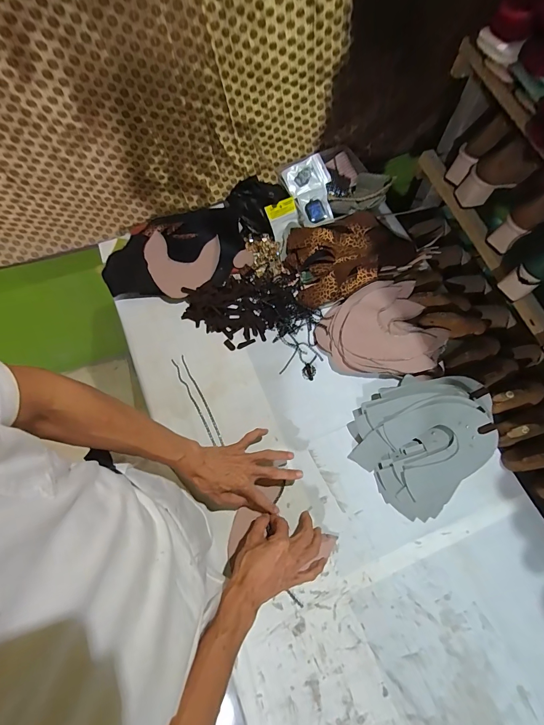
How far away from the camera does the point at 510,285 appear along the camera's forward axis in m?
0.590

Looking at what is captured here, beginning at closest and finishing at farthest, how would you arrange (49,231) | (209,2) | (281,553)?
(281,553), (209,2), (49,231)

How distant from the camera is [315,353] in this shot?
0.703 metres

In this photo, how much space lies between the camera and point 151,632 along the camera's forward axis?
28.6cm

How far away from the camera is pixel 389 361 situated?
2.162 ft

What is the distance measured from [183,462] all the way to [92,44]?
712mm

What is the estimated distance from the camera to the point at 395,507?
0.593 meters

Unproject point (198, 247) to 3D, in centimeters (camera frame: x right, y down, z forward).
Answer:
(-17.2, -26.8, 78.3)

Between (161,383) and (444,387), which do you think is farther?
(161,383)

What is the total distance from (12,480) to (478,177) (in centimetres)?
81.0

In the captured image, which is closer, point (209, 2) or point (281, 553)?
point (281, 553)

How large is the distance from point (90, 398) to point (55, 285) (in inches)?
33.99

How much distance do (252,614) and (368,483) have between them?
28.4cm

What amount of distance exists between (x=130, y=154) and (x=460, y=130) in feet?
2.348

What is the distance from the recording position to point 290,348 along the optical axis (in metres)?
0.711

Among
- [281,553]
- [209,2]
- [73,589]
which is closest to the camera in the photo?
[73,589]

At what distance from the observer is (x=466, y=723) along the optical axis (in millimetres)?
494

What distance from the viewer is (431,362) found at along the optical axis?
0.662 m

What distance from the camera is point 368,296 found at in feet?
2.336

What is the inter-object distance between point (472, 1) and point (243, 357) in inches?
32.18

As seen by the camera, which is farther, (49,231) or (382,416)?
(49,231)

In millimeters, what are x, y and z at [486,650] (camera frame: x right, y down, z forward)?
(335, 451, 528)

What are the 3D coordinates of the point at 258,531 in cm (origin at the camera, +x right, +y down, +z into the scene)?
(-2.1, 27.1, 54.0)
